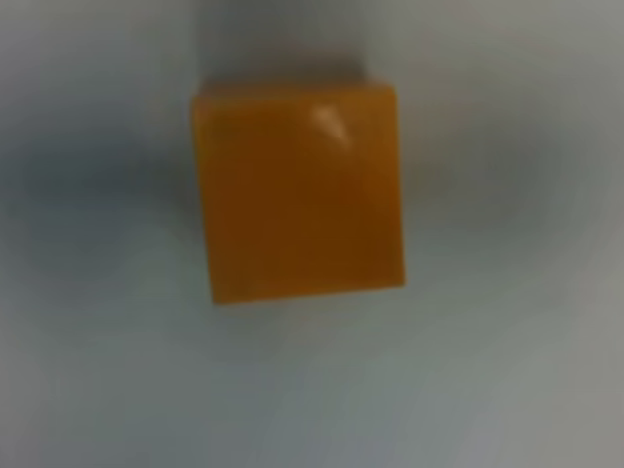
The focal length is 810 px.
- Guess how far the orange cube at 299,191 is from the lens.
Options: 0.173 meters | 0.090 meters | 0.046 meters
- 0.173 meters
- Guess how far pixel 244,166 is from the lens.
Options: 0.339 meters | 0.171 meters | 0.044 meters | 0.086 meters
- 0.171 meters
- Guess how far pixel 163,278 is from the lens.
Options: 0.212 meters | 0.425 meters
- 0.212 meters
- Guess how far pixel 402,82 is from the lens.
Options: 0.203 meters | 0.120 meters | 0.576 meters | 0.342 meters
- 0.203 meters
- Guess how far pixel 6,327 is from the lens.
Options: 0.321 meters | 0.213 meters
- 0.213 meters
